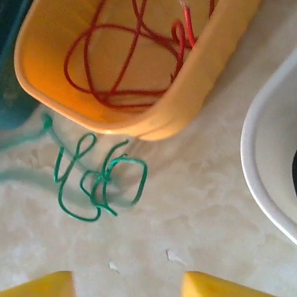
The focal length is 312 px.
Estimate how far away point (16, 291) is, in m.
0.076
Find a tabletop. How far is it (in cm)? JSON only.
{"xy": [212, 230], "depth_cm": 21.4}
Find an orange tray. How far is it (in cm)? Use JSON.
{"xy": [134, 119], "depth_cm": 18.6}
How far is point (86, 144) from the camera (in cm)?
28.5
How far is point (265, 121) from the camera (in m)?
0.155
